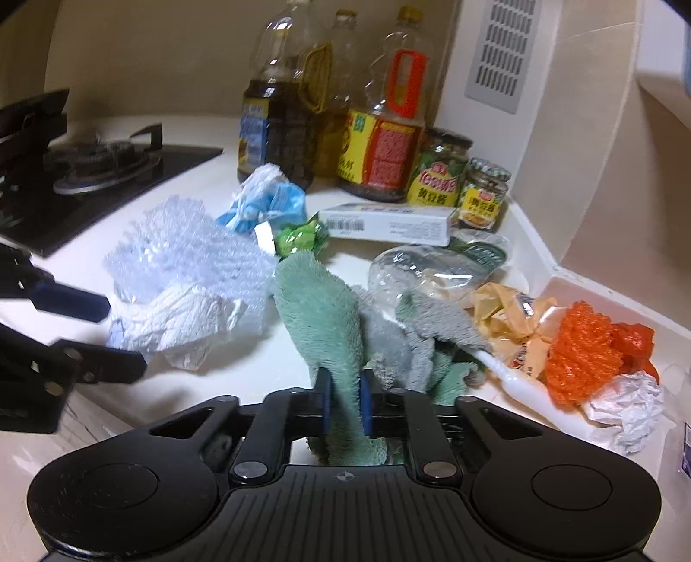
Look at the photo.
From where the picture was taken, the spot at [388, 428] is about 9 centimeters away.
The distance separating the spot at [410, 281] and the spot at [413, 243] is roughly 5 centimeters.
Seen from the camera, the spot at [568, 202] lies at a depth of 26 centimeters.
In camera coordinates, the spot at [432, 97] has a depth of 39 centimeters.
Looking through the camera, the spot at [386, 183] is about 43 centimeters away.
